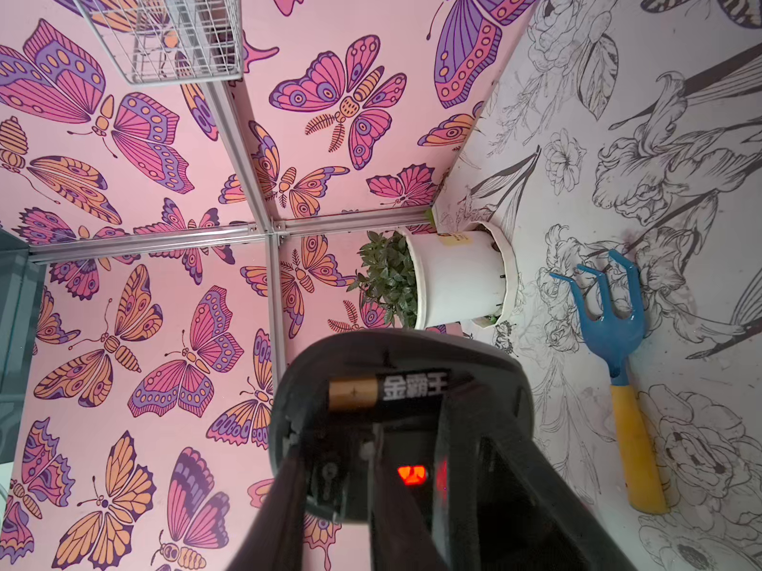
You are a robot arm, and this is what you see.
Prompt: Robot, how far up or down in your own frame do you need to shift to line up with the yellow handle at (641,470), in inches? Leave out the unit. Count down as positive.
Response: +7.1

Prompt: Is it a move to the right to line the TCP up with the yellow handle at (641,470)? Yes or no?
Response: Yes

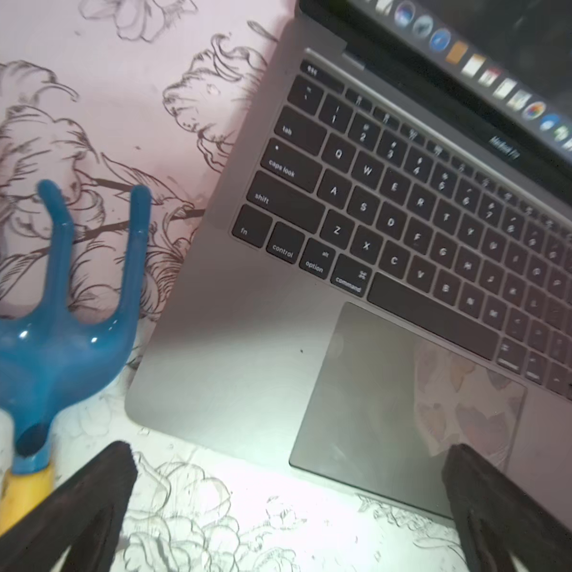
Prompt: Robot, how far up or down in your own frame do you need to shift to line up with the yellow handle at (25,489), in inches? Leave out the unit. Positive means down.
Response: +1.7

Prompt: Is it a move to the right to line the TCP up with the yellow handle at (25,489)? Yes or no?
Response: No

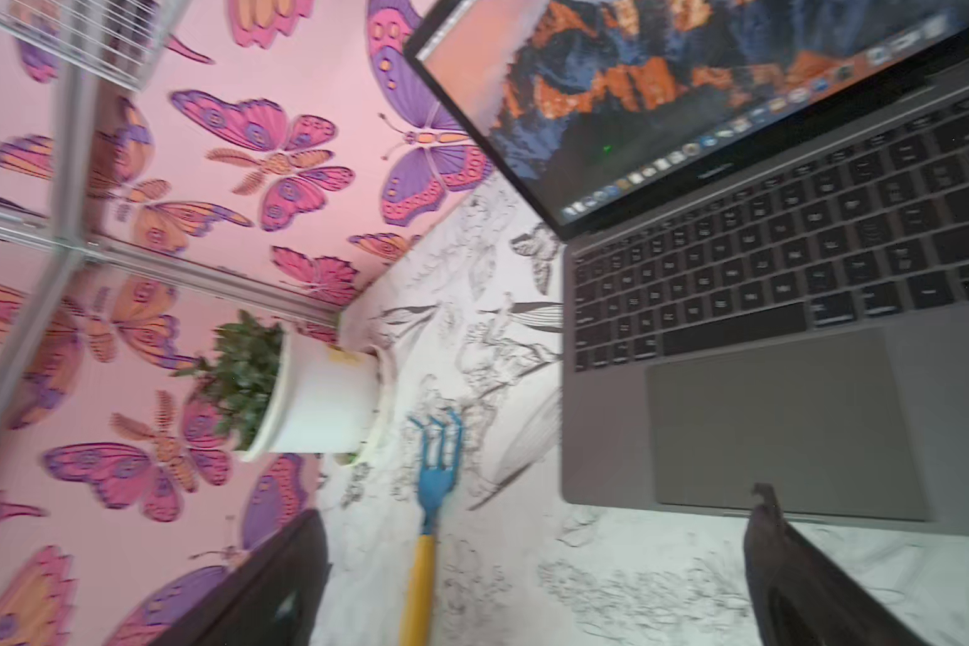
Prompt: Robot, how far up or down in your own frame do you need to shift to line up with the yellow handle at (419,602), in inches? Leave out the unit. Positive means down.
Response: +13.6

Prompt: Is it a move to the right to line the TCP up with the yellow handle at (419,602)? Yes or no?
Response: No

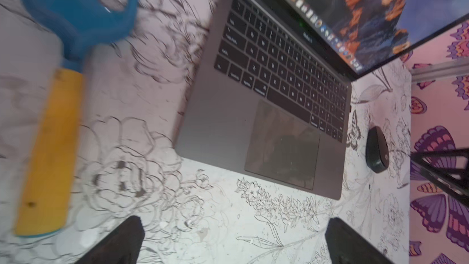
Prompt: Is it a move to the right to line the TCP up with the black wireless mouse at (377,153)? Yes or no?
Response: Yes

